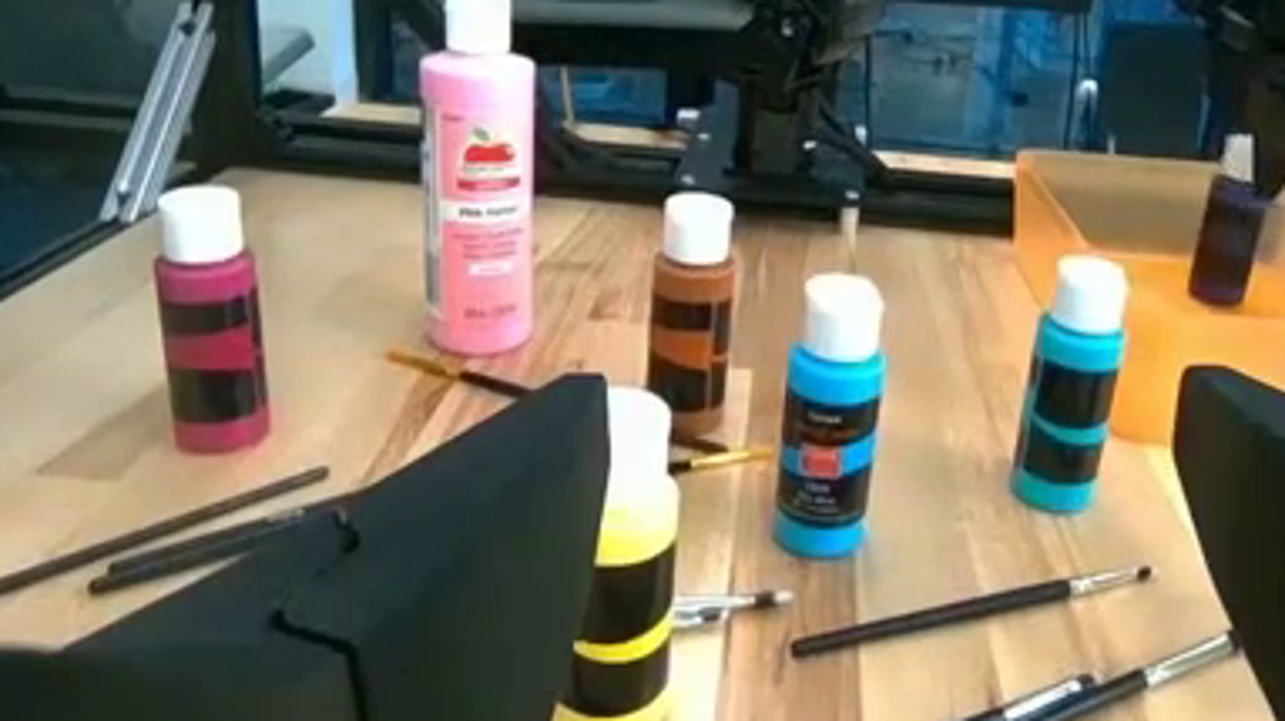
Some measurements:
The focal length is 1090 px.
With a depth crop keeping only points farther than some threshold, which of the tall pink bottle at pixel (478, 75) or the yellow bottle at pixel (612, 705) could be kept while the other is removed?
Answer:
the tall pink bottle
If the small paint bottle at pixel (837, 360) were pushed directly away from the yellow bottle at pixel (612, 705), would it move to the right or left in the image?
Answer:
right
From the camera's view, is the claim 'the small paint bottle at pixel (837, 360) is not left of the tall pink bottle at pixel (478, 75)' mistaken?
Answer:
no
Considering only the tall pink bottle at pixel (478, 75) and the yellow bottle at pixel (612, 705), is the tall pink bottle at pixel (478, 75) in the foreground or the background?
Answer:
the background
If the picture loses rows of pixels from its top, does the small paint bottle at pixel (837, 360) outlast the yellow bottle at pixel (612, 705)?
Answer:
no
